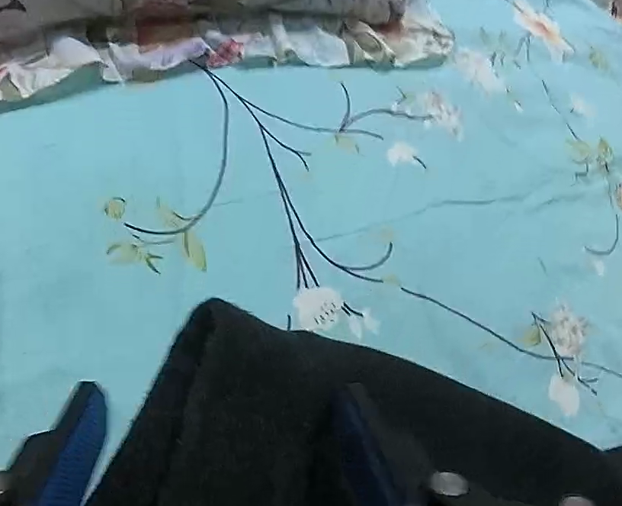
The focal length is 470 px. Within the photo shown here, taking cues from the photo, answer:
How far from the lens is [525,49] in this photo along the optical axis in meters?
0.44

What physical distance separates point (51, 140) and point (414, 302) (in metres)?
0.20

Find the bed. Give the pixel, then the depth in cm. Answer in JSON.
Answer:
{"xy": [78, 245], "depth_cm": 18.6}

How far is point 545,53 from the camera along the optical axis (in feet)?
1.49

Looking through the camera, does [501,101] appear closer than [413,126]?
No

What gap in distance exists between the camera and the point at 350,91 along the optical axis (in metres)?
0.31

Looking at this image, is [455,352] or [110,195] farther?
[455,352]

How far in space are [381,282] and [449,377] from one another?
0.196 ft

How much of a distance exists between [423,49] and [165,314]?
0.31 metres

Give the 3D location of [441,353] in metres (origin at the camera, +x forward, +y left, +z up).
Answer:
(0.231, -0.068, -0.050)

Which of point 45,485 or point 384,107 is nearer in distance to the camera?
point 45,485

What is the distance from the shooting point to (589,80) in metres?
0.47

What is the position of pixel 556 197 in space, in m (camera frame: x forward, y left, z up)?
(0.340, -0.198, 0.045)

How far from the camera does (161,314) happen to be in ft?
0.61

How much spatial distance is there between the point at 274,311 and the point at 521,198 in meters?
0.22

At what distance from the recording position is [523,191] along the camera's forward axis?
33.1 centimetres

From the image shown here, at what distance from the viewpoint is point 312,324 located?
21.2 centimetres

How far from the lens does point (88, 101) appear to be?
0.734 ft
